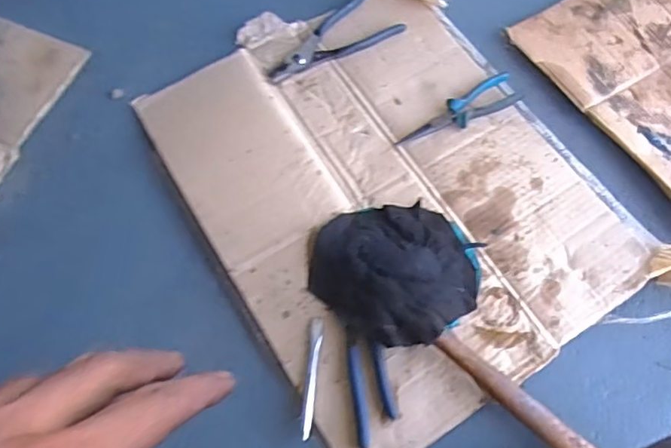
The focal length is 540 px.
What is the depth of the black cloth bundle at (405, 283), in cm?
62.9
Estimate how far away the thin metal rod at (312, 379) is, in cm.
58.7
